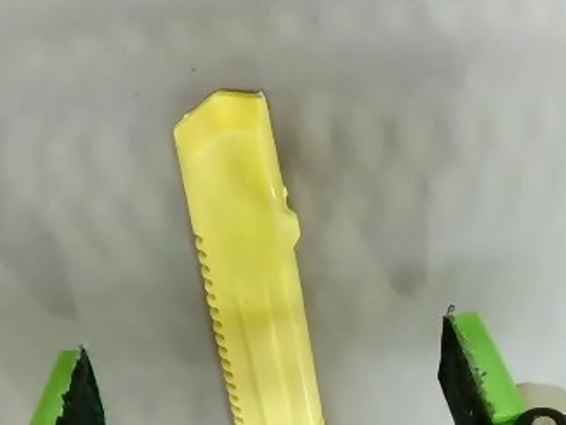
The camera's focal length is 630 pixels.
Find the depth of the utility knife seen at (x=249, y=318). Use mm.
approx. 158 mm
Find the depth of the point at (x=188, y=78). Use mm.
approx. 142 mm
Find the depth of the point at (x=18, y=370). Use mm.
approx. 176 mm
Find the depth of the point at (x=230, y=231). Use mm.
approx. 149 mm
